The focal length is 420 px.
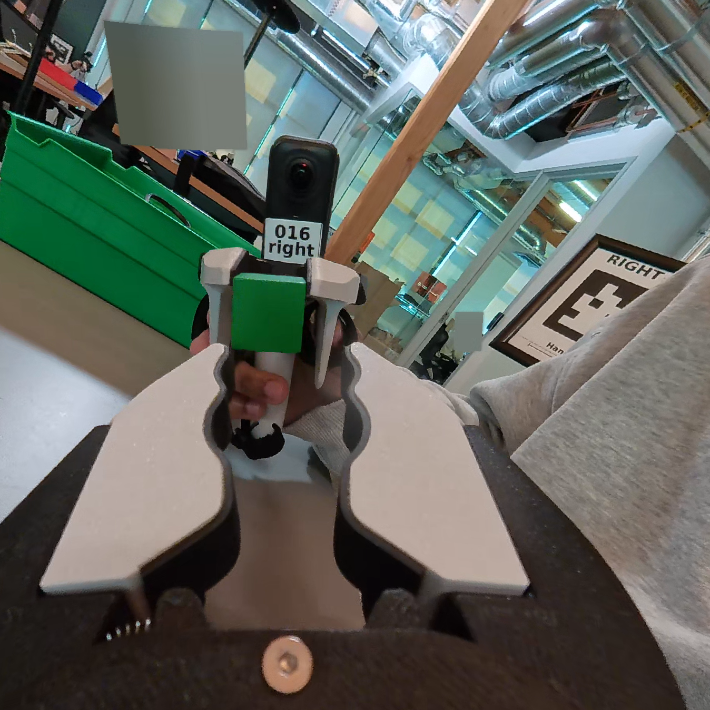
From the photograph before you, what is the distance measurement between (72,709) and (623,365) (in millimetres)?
326

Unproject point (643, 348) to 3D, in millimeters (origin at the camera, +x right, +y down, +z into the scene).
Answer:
(175, -2, 296)

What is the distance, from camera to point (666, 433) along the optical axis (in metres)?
0.267

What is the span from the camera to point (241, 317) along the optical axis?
0.147 meters

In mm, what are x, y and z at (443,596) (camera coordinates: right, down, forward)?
(12, 36, 63)

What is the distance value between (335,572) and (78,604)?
0.230 metres

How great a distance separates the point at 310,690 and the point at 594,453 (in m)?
0.282

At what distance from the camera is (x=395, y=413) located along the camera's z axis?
0.097 meters

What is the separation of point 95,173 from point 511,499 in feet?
1.286

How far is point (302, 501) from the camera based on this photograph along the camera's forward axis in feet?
0.996

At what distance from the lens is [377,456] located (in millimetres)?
85

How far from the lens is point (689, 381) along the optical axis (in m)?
0.272

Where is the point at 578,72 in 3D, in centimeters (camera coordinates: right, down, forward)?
(142.1, -184.9, 315.6)

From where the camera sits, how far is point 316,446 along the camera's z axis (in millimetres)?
371

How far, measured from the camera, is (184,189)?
154.0cm

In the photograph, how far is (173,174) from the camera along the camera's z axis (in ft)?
5.155
